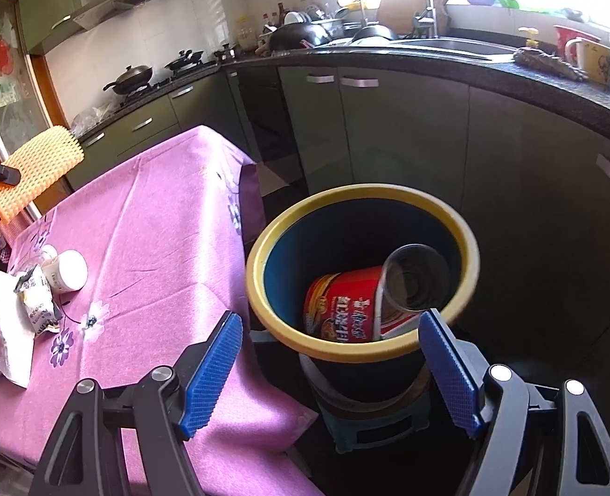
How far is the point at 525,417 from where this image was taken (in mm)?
46

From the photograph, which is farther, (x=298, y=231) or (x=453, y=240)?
(x=298, y=231)

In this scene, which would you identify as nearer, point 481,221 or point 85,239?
point 85,239

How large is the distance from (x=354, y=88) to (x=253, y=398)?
0.725 m

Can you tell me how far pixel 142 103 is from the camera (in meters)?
1.451

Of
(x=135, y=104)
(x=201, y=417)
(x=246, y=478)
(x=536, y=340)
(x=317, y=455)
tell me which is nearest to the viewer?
(x=201, y=417)

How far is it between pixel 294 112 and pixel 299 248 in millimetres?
853

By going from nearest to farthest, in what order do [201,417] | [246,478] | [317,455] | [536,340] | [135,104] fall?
[201,417]
[246,478]
[536,340]
[317,455]
[135,104]

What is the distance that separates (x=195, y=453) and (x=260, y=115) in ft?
5.043

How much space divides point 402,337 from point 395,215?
0.191m

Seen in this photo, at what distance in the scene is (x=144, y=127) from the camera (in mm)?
1536

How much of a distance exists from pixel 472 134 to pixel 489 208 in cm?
15.4

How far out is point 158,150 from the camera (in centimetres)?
51.3

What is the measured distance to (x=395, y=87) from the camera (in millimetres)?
541

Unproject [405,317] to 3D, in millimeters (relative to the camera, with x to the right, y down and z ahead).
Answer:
(113, 78, 303)

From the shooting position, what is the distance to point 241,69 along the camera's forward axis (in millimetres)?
1296

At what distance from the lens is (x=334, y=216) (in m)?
0.384

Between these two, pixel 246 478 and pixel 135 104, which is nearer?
pixel 246 478

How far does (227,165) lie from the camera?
1.643 feet

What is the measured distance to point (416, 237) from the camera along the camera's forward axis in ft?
1.135

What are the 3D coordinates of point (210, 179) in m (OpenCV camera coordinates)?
(-0.138, -0.098, 0.393)

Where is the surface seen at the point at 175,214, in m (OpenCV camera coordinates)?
(-0.166, -0.041, 0.340)

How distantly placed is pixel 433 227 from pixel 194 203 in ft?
0.991
